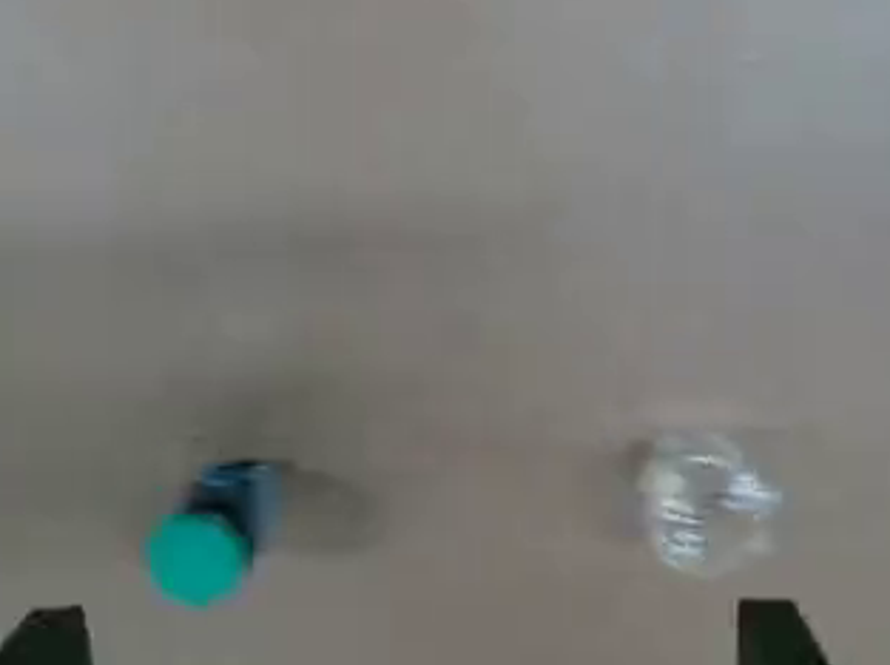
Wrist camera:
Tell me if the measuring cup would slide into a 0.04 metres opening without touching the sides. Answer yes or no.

No

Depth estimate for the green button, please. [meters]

0.433 metres

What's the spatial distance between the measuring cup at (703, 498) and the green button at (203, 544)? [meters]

0.219 metres

